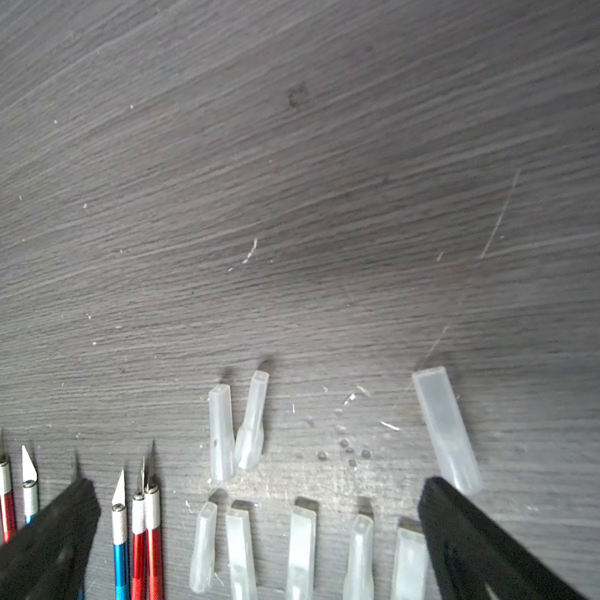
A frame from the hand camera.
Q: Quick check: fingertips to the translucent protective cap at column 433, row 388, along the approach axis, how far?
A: 3.6 cm
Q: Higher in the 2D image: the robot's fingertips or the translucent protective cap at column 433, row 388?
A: the translucent protective cap at column 433, row 388
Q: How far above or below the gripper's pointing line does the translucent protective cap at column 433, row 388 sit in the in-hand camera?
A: 0.6 cm up
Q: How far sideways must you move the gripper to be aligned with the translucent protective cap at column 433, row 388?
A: 6.1 cm right
